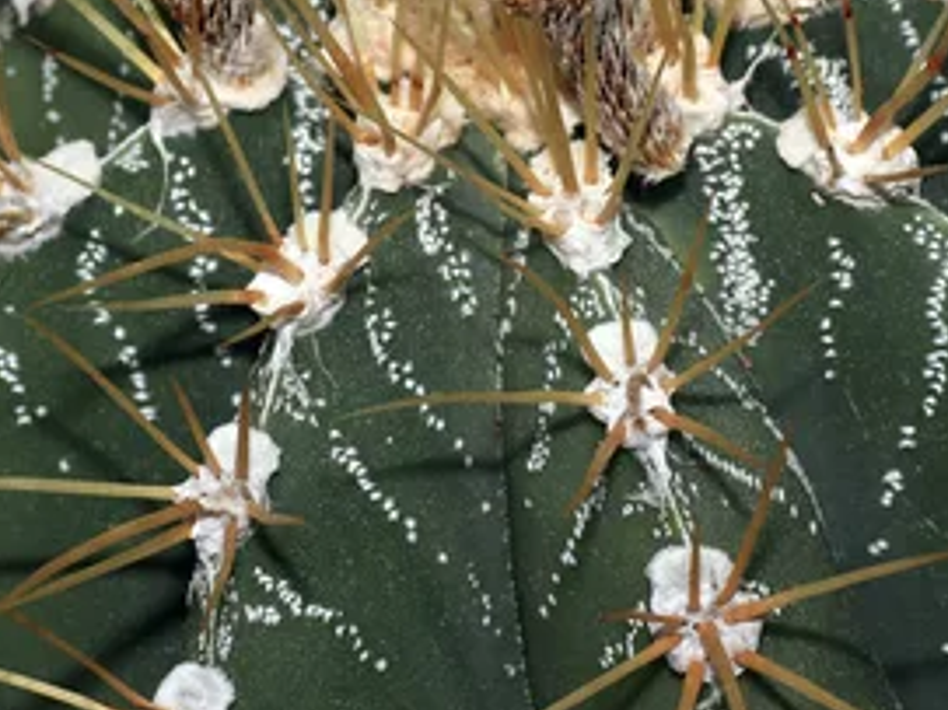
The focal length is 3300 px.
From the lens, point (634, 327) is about 28.8 centimeters away.
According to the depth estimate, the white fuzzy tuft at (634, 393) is 28.2 centimeters from the camera.
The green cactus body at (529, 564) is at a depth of 29.2 centimeters.
